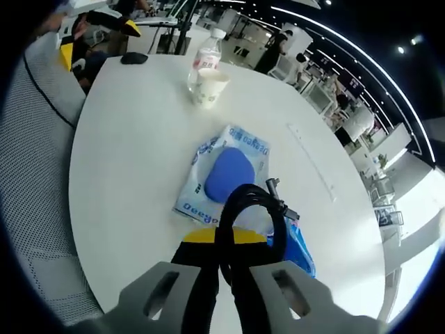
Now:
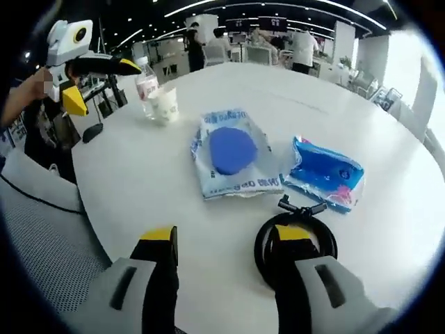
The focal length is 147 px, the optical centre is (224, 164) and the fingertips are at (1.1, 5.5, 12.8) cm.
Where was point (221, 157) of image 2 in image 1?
[216, 178]
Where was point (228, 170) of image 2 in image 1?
[213, 195]
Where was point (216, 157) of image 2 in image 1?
[213, 175]
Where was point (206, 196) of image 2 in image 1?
[177, 207]
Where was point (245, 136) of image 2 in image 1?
[250, 172]
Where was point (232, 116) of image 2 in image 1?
[255, 146]
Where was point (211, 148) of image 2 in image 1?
[215, 162]
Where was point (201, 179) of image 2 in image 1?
[185, 186]
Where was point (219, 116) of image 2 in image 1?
[244, 137]
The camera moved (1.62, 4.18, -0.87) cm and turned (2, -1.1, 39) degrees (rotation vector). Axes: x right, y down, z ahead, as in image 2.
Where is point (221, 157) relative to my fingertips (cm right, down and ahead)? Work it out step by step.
Match in image 1: (216, 178)
Lens distortion: small
Corrected for the turn = (216, 178) rotated by (-2, 1.1, -39) degrees = (231, 184)
Disparity in y = 184 - 157 = 27 px
Pixels from centre = 184 - 164 = 20 px
Depth = (focal length * move down - pixels from centre * move ahead) / disparity = (147 * 4.18 - 20 * (-0.87)) / 27 = (614.46 - (-17.4)) / 27 = 631.86 / 27 = 23.4 cm
Right of the camera = (x - centre x) * depth / focal length = (221 - 224) * 23.4 / 147 = -0.5 cm
Down from the camera = (y - centre y) * depth / focal length = (157 - 164) * 23.4 / 147 = -1.1 cm
Offset = (right, down, depth) - fingertips = (-0.5, -1.1, 23.4) - (1.1, 5.5, 12.8) = (-1.6, -6.6, 10.6) cm
Between the fingers? no
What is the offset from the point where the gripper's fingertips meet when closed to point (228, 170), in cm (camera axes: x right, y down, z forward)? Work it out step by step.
Match in image 1: (213, 195)
Lens distortion: small
Corrected for the turn = (213, 195) rotated by (-2, 1.1, -39) degrees = (239, 199)
Disparity in y = 199 - 170 = 29 px
Pixels from centre = 199 - 164 = 35 px
Depth = (focal length * move down - pixels from centre * move ahead) / disparity = (147 * 4.18 - 35 * (-0.87)) / 29 = (614.46 - (-30.45)) / 29 = 644.91 / 29 = 22.2 cm
Right of the camera = (x - centre x) * depth / focal length = (228 - 224) * 22.2 / 147 = 0.6 cm
Down from the camera = (y - centre y) * depth / focal length = (170 - 164) * 22.2 / 147 = 0.9 cm
Offset = (right, down, depth) - fingertips = (0.6, 0.9, 22.2) - (1.1, 5.5, 12.8) = (-0.5, -4.6, 9.4) cm
Between the fingers? no
